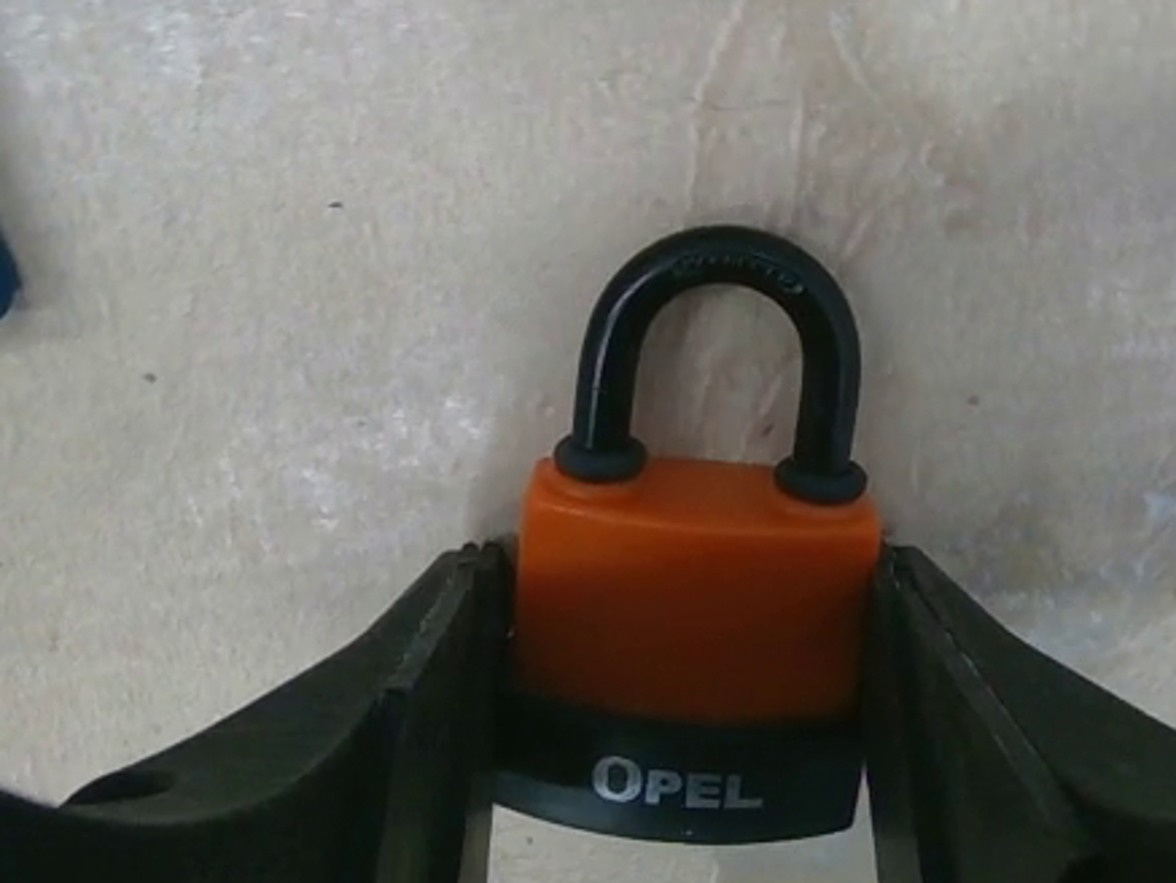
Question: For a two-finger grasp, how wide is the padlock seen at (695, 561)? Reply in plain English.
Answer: Edge to edge, the padlock seen at (695, 561) spans 0.040 m.

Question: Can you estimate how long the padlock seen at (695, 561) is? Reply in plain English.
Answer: The overall length of the padlock seen at (695, 561) works out to 0.071 m.

